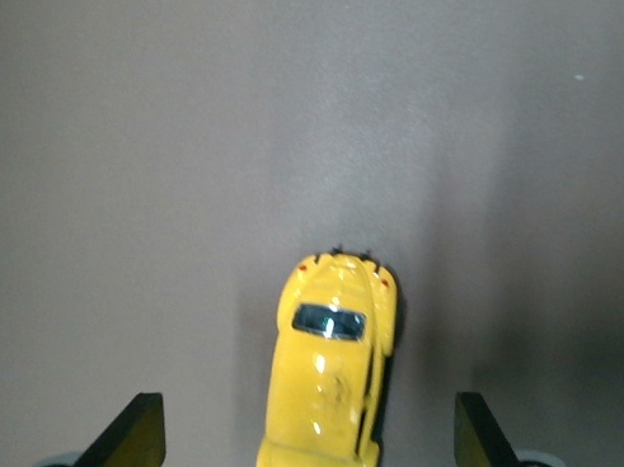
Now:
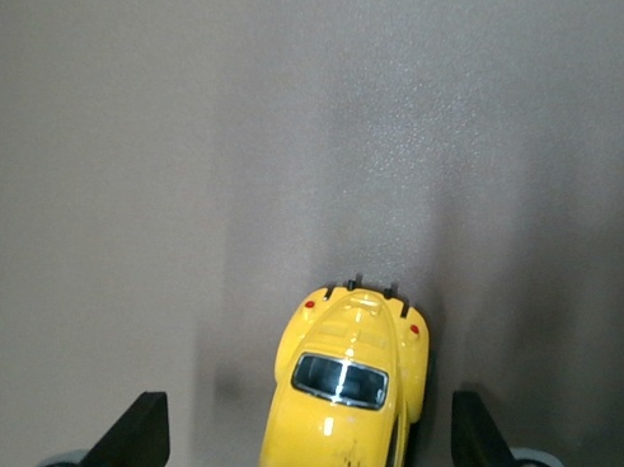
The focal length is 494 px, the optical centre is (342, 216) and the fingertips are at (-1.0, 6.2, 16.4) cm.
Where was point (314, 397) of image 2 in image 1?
[310, 334]
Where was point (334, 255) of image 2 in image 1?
[320, 230]
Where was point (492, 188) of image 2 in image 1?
[441, 172]
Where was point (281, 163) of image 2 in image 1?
[274, 157]
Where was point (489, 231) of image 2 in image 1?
[440, 206]
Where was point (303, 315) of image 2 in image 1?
[297, 276]
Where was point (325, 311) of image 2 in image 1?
[315, 272]
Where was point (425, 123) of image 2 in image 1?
[387, 123]
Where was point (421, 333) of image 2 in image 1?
[390, 285]
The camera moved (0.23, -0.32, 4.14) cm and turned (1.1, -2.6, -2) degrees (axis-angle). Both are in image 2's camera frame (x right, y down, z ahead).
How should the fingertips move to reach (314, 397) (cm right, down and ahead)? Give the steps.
Same point in image 1: (310, 334)
Lens distortion: small
Corrected for the turn = (310, 334) rotated by (-1.1, 2.6, 2) degrees = (328, 343)
Disparity in y = 343 - 397 = -54 px
Pixels from centre = 343 - 216 = 127 px
Depth = (focal length * move down - pixels from centre * move ahead) / disparity = (494 * (-0.32) - 127 * 4.14) / (-54) = (-158.08 - 525.78) / (-54) = -683.86 / (-54) = 12.7 cm
Right of the camera = (x - centre x) * depth / focal length = (314 - 342) * 12.7 / 494 = -0.7 cm
Down from the camera = (y - centre y) * depth / focal length = (397 - 216) * 12.7 / 494 = 4.7 cm
Offset = (right, down, depth) - fingertips = (-0.7, 4.7, 12.7) - (-1.0, 6.2, 16.4) = (0.3, -1.5, -3.7) cm
Would the fingertips close on that exact spot? no
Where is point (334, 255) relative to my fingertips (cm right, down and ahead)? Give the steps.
Same point in image 1: (320, 230)
Lens distortion: small
Corrected for the turn = (320, 230) rotated by (-1.1, 2.6, 2) degrees = (342, 239)
Disparity in y = 239 - 255 = -16 px
Pixels from centre = 239 - 216 = 23 px
Depth = (focal length * move down - pixels from centre * move ahead) / disparity = (494 * (-0.32) - 23 * 4.14) / (-16) = (-158.08 - 95.22) / (-16) = -253.3 / (-16) = 15.8 cm
Right of the camera = (x - centre x) * depth / focal length = (334 - 342) * 15.8 / 494 = -0.3 cm
Down from the camera = (y - centre y) * depth / focal length = (255 - 216) * 15.8 / 494 = 1.2 cm
Offset = (right, down, depth) - fingertips = (-0.3, 1.2, 15.8) - (-1.0, 6.2, 16.4) = (0.7, -5.0, -0.6) cm
Would the fingertips close on that exact spot? no
